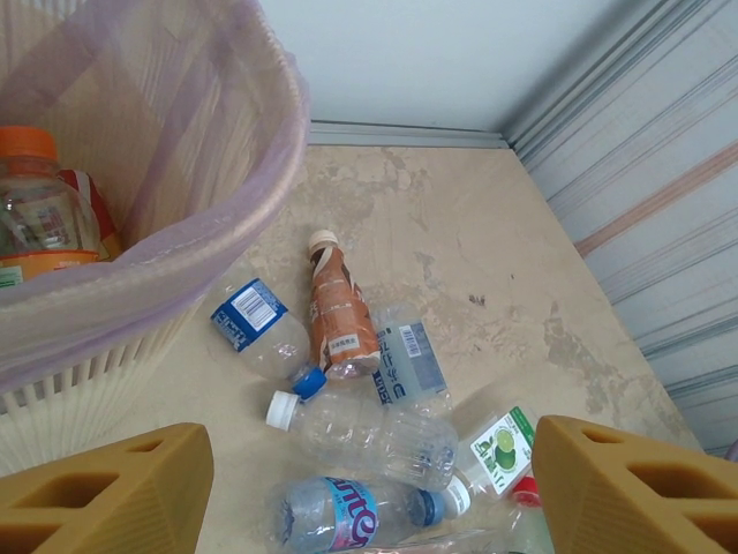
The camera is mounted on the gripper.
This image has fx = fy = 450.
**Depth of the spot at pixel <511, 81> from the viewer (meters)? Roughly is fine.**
That's 0.85 m.

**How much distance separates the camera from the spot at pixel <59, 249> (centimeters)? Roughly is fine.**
25 cm, roughly.

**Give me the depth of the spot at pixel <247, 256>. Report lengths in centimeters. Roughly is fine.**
Its depth is about 47 cm.

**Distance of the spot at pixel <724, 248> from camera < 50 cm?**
no

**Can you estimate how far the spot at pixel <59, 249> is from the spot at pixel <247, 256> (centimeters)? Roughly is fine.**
23 cm

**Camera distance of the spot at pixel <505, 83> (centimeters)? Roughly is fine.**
Close to 85 cm.

